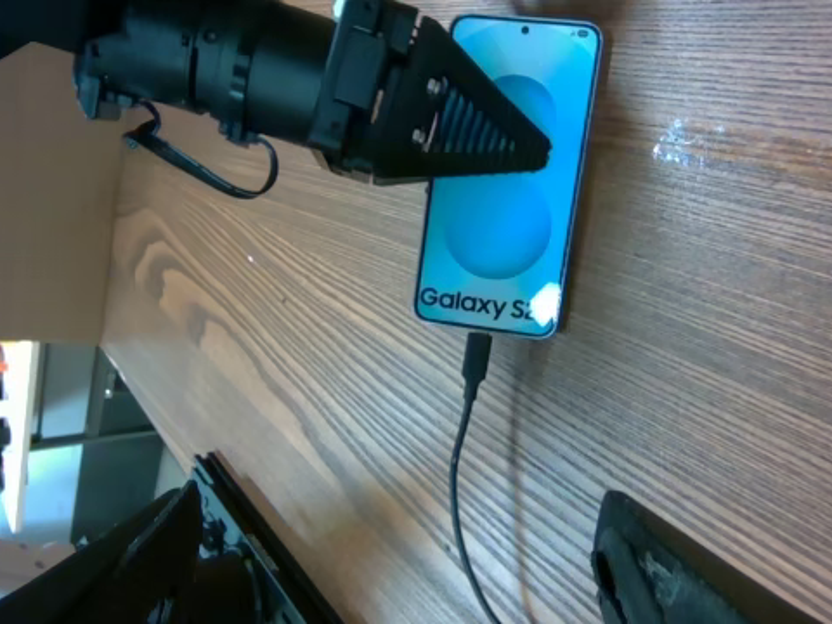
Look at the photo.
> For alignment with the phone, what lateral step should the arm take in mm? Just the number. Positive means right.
46
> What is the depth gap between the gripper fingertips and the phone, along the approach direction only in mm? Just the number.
185
